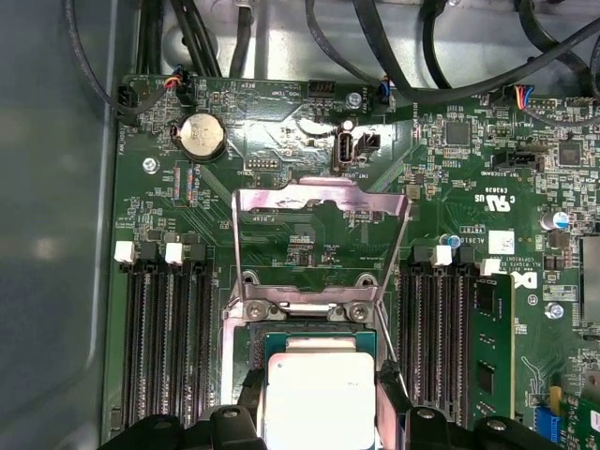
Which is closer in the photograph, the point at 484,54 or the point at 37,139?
the point at 37,139

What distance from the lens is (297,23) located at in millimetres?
195

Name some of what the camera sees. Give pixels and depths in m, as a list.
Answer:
- load plate [320, 202]: 0.177 m
- motherboard [281, 122]: 0.177 m

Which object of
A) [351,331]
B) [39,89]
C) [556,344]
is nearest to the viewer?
[39,89]

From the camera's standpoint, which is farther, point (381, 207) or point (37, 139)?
point (381, 207)

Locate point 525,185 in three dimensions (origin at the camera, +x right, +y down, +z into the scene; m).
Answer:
(0.112, -0.022, 0.182)

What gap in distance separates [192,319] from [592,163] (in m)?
0.210

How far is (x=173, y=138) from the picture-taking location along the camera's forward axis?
0.551 ft

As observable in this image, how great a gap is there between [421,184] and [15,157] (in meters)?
0.160

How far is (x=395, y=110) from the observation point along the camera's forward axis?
0.595 feet

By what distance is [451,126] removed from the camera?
18.2cm

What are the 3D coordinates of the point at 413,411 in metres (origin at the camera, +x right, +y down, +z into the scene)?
(0.034, 0.053, 0.108)

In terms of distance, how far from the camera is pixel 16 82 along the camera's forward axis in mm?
109

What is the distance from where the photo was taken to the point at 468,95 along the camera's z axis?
6.89 inches

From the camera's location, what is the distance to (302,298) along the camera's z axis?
16.8 centimetres

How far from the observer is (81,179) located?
0.147 metres

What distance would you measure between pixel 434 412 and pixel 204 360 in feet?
0.335

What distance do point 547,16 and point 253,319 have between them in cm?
22.7
